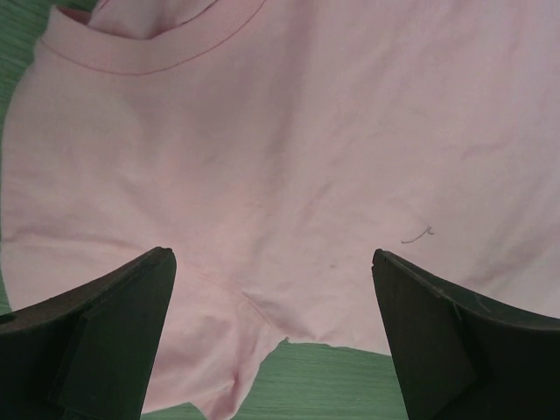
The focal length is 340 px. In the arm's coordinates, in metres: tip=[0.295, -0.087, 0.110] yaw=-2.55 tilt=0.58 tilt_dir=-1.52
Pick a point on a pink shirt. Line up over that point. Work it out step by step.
Pink shirt: at (289, 157)
Where the gripper would land: (229, 188)
Gap right in the picture ~ 0.042 m
Gap up in the picture ~ 0.018 m
Picture right, in the arm's axes = (cos(yaw), sin(yaw)) = (cos(-2.55), sin(-2.55)) = (-0.830, -0.558)
Picture up, in the arm's axes = (-sin(yaw), cos(yaw)) = (0.558, -0.830)
Move = gap right * picture right + gap up * picture up = 0.042 * (-0.830, -0.558) + 0.018 * (0.558, -0.830) = (-0.025, -0.038) m
Target = tip + move = (0.295, -0.087) + (-0.025, -0.038) = (0.270, -0.125) m
Distance to move = sqrt((-0.025)**2 + (-0.038)**2) = 0.045 m
Lined up to begin with (within 0.02 m)? 0.045 >= 0.02, so no
